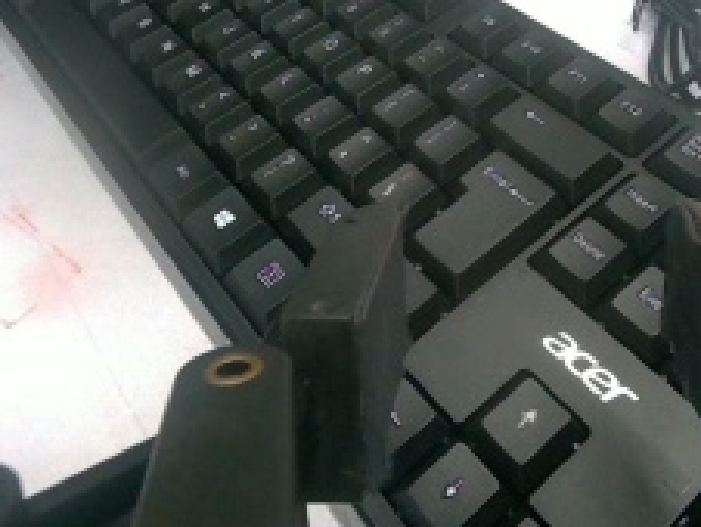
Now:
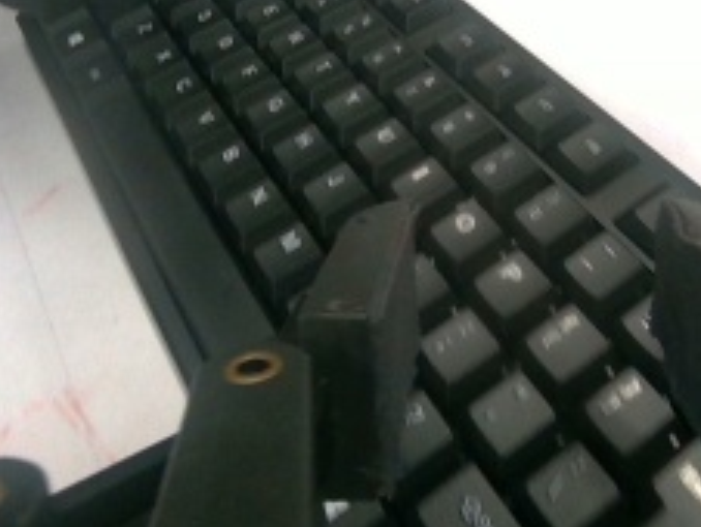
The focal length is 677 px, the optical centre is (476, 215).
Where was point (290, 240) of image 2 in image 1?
[192, 69]
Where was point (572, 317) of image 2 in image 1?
[408, 89]
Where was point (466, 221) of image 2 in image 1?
[331, 42]
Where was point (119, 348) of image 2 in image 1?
[57, 176]
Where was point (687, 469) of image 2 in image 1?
[487, 166]
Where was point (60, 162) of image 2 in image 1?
[1, 60]
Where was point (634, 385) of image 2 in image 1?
[452, 123]
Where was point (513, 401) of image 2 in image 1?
[362, 143]
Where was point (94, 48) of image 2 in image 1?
out of view
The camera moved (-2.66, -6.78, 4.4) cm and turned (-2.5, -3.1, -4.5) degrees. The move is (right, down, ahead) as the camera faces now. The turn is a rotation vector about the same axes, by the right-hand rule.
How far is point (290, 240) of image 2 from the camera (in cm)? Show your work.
Same point in image 1: (192, 69)
Lens distortion: small
Without the rotation = (192, 69) rotated by (2.5, 3.1, 4.5) degrees = (245, 21)
Shift in y = 21 - 240 = -219 px
Pixels from centre = 21 - 215 = -194 px
Depth = (focal length · move down - pixels from centre · move ahead) / shift = (677 · (-6.78) - (-194) · 4.4) / (-219) = (-4590.06 - (-853.6)) / (-219) = -3736.46 / (-219) = 17.1 cm
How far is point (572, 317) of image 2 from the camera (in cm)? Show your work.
Same point in image 1: (408, 89)
Lens distortion: small
Without the rotation = (408, 89) rotated by (2.5, 3.1, 4.5) degrees = (456, 55)
Shift in y = 55 - 317 = -262 px
Pixels from centre = 55 - 215 = -160 px
Depth = (focal length · move down - pixels from centre · move ahead) / shift = (677 · (-6.78) - (-160) · 4.4) / (-262) = (-4590.06 - (-704)) / (-262) = -3886.06 / (-262) = 14.8 cm
